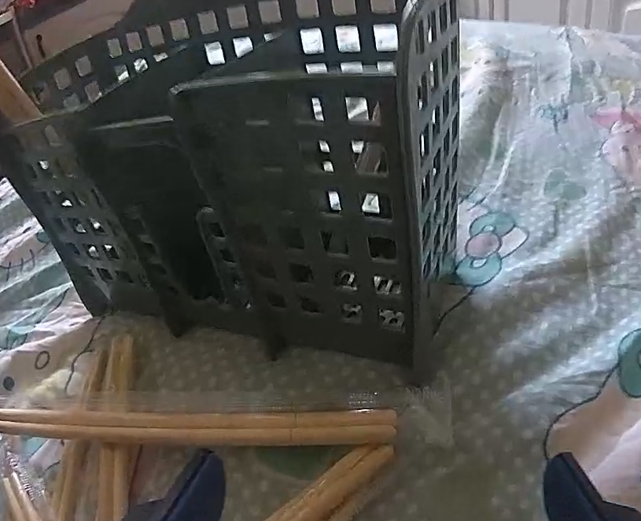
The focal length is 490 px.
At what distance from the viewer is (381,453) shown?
13.6cm

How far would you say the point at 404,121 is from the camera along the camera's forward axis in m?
0.10

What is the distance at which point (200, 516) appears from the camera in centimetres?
9.0

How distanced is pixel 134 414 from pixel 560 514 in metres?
0.14

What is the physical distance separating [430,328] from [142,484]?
0.12 m

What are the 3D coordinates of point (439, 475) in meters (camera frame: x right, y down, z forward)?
(0.035, 0.064, 0.132)

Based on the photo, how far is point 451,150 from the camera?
0.515 feet

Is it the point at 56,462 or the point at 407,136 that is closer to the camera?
the point at 407,136

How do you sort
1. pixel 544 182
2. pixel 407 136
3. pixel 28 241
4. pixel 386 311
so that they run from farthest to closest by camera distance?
pixel 28 241 → pixel 544 182 → pixel 386 311 → pixel 407 136

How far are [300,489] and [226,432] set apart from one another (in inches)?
1.19

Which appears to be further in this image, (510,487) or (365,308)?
(365,308)

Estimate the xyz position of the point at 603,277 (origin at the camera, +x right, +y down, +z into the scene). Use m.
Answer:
(0.117, 0.004, 0.177)

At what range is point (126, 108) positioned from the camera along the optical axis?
15.9 cm

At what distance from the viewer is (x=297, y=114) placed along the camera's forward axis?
112 millimetres

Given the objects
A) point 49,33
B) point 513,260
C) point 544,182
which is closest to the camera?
point 513,260

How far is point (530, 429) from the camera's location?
0.444 feet

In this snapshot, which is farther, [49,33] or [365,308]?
[49,33]

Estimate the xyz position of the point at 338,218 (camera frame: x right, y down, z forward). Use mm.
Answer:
(5, -11, 130)

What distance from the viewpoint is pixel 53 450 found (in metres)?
0.17

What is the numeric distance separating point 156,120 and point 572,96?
0.30 meters

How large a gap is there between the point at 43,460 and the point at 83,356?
5.3cm

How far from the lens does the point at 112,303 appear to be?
8.62 inches

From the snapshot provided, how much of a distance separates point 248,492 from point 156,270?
9.3 centimetres
